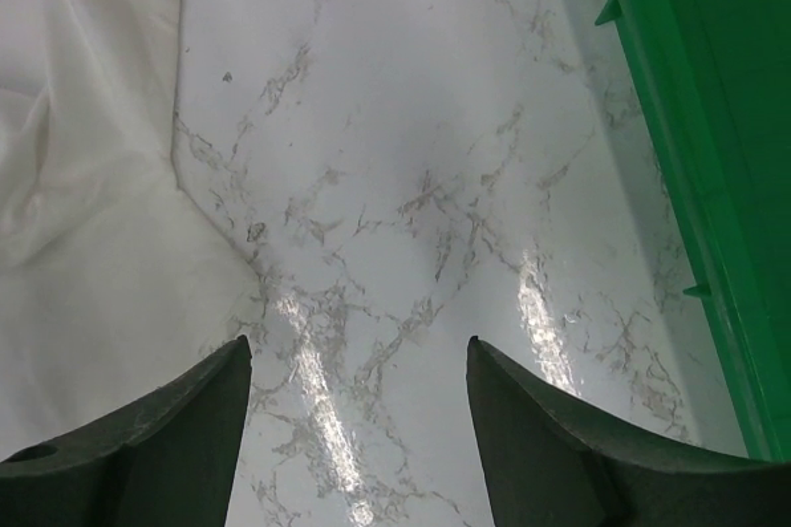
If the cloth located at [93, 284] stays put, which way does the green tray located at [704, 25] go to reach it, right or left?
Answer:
left
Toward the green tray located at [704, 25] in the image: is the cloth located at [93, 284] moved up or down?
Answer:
up
